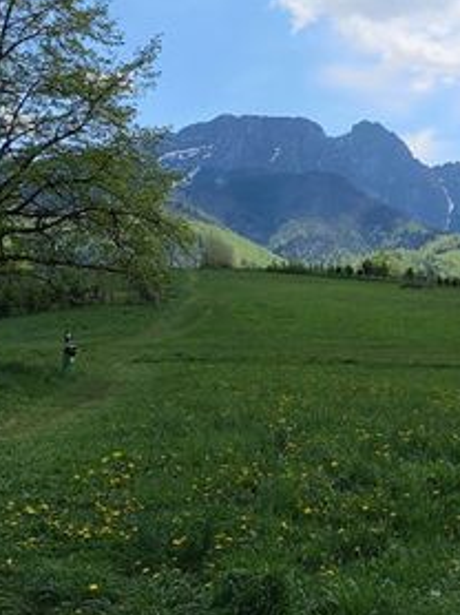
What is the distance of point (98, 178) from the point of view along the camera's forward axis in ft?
120

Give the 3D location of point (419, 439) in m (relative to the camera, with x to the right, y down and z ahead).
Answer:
(3.92, 2.71, 17.85)

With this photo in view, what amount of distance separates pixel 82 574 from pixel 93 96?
28.5 metres

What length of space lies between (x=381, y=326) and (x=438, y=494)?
192 feet

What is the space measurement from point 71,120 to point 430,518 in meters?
27.9

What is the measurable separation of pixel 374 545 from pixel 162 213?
89.9ft

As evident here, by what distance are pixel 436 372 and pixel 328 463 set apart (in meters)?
26.8

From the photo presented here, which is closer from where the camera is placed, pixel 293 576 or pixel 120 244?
pixel 293 576

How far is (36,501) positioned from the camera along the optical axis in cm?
1436

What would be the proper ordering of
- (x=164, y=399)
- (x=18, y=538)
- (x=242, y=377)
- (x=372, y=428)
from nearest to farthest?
(x=18, y=538), (x=372, y=428), (x=164, y=399), (x=242, y=377)

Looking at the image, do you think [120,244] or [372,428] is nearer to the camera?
[372,428]

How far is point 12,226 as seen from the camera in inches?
1414

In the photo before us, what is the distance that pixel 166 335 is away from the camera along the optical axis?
2500 inches

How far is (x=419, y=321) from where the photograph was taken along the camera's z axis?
3023 inches

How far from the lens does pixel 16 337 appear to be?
65578 mm

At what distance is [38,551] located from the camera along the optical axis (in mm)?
11847

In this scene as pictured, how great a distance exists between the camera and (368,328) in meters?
69.5

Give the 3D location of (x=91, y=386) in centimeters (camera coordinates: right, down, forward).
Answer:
(-535, 302, 3545)

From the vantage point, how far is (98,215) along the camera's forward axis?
3685 centimetres

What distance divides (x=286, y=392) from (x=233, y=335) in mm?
34747

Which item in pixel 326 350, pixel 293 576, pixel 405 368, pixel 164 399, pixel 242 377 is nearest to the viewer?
pixel 293 576

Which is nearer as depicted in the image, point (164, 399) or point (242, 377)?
point (164, 399)

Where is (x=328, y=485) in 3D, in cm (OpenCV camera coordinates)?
(165, 291, 1450)
